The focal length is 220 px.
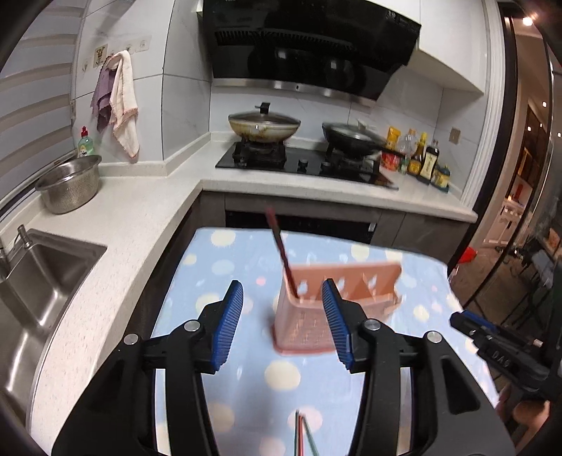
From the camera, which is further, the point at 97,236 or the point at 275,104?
the point at 275,104

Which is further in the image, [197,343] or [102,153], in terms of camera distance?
[102,153]

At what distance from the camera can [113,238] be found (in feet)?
1.210

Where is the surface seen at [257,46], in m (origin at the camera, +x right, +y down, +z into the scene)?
(-0.109, -0.827, 0.724)

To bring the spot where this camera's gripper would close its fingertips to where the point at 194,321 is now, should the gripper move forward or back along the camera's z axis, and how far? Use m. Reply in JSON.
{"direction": "back", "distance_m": 0.053}

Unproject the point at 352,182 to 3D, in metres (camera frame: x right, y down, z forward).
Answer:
(0.278, -0.179, 0.809)

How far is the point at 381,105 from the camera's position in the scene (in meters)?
1.042

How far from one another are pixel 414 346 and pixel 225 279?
1.256 ft

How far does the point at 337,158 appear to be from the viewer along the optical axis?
3.149 feet

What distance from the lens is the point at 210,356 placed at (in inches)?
2.52

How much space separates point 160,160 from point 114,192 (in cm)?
19.3

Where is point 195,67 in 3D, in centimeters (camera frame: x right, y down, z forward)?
(-37.0, -69.0, 68.5)

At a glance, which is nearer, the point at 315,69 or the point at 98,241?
the point at 98,241

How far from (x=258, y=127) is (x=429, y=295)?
0.792 meters

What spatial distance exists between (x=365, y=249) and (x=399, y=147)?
0.987 meters

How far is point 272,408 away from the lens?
0.221 metres

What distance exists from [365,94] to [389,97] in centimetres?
22.0

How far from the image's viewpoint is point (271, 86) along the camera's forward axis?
948mm

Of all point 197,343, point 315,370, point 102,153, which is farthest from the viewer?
point 102,153

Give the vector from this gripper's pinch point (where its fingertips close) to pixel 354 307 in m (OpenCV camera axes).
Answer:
(0.033, 0.001, -0.042)

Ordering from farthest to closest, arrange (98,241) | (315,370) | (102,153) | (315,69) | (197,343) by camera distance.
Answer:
(315,69) → (102,153) → (98,241) → (315,370) → (197,343)

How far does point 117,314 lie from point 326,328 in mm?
311

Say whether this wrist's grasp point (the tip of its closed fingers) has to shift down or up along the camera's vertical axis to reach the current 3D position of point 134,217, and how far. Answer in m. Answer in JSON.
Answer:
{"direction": "up", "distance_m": 0.059}

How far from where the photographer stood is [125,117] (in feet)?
1.615

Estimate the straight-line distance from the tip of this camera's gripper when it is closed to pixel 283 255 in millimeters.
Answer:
118

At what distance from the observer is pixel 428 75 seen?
81.8cm

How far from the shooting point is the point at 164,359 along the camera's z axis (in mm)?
62
